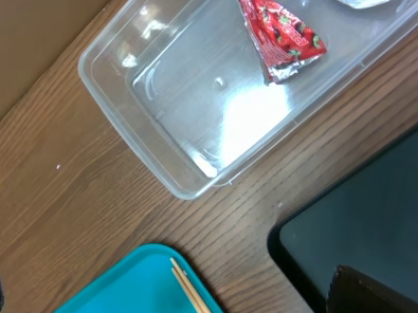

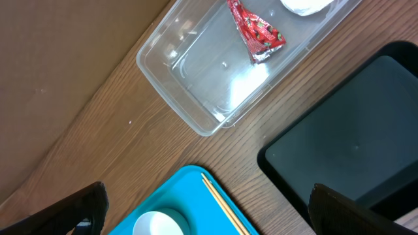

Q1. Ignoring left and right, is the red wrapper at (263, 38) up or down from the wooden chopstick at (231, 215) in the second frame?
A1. Up.

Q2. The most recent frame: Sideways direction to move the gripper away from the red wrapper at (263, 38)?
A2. Left.

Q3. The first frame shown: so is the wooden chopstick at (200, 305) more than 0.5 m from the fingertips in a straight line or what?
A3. No.

